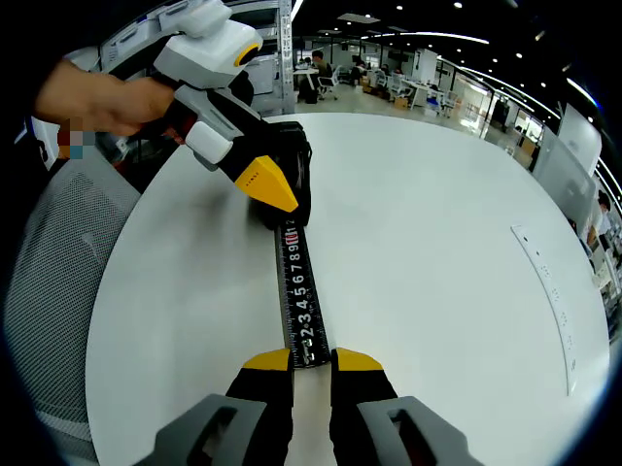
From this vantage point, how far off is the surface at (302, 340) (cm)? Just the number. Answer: 11
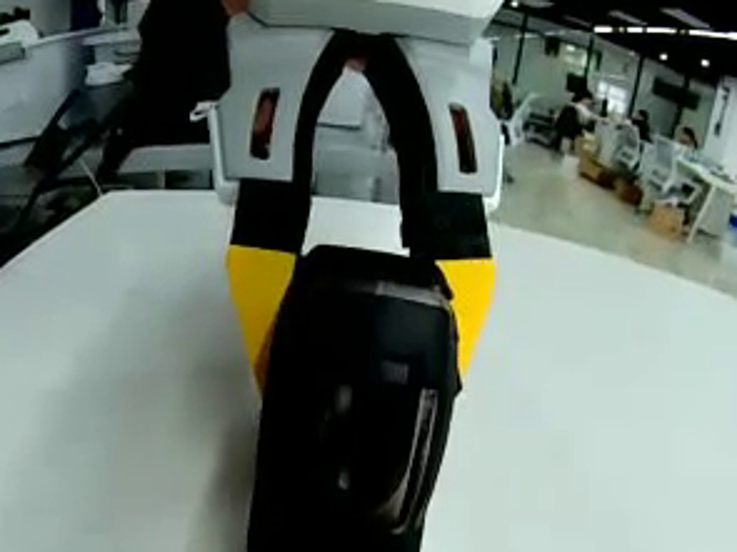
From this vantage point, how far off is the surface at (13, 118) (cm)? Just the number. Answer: 109
